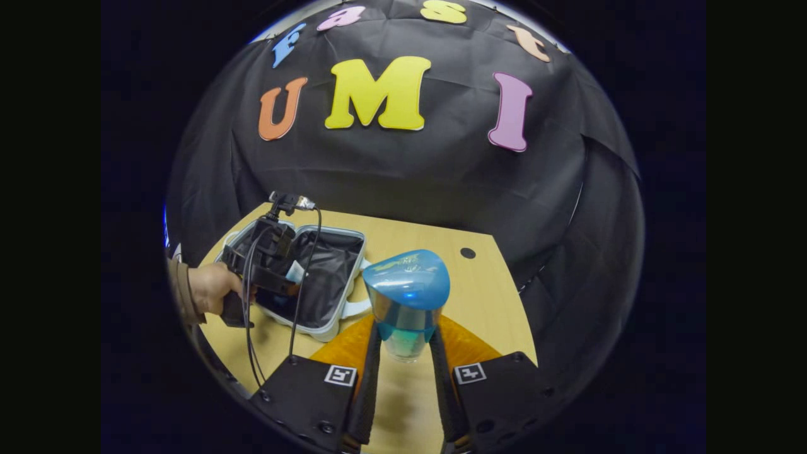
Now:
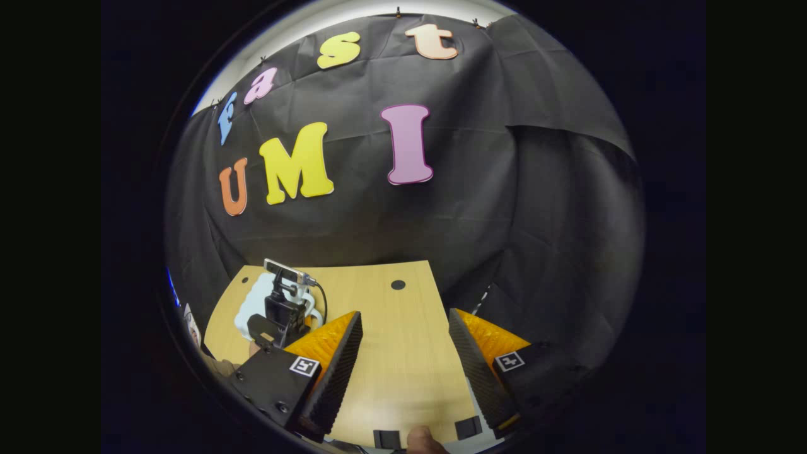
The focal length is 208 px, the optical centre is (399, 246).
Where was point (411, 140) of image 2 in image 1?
[515, 109]
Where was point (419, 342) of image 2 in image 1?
[499, 312]
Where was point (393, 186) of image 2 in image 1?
[490, 145]
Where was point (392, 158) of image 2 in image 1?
[496, 118]
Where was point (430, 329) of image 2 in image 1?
[509, 300]
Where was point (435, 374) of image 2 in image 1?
hidden
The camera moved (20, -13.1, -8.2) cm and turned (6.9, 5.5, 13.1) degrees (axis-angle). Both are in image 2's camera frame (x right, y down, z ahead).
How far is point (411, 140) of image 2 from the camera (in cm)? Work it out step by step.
In image 1: (515, 109)
Lens distortion: too large to triangulate
Estimated depth ~ 64.3 cm
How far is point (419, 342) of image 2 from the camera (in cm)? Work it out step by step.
In image 1: (499, 312)
Lens distortion: too large to triangulate
Estimated depth ~ 55.6 cm
